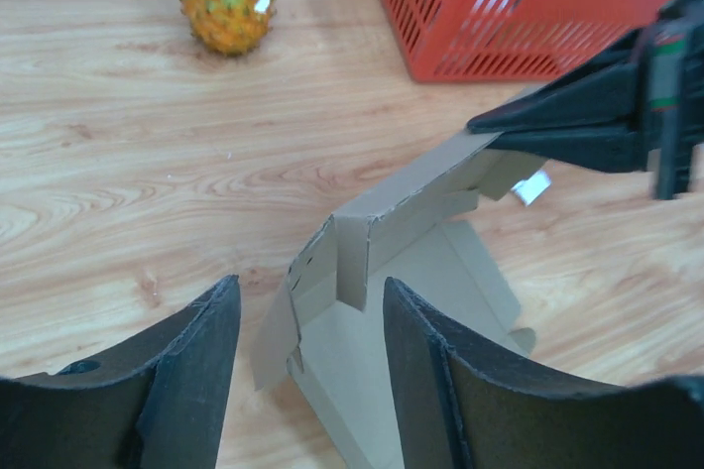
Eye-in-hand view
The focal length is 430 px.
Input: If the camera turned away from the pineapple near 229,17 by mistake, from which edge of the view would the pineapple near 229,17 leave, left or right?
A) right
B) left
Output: B
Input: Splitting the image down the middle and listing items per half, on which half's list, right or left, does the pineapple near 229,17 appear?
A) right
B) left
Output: B
